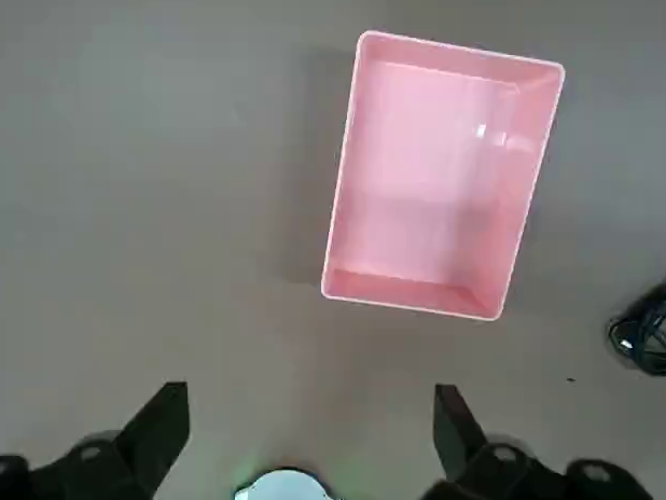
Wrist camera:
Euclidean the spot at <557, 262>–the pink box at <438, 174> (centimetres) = 23
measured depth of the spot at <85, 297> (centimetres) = 65
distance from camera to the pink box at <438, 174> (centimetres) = 60
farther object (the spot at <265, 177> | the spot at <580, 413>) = spot at <580, 413>
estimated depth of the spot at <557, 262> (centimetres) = 64
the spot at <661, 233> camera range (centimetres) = 62
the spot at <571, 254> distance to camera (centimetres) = 63
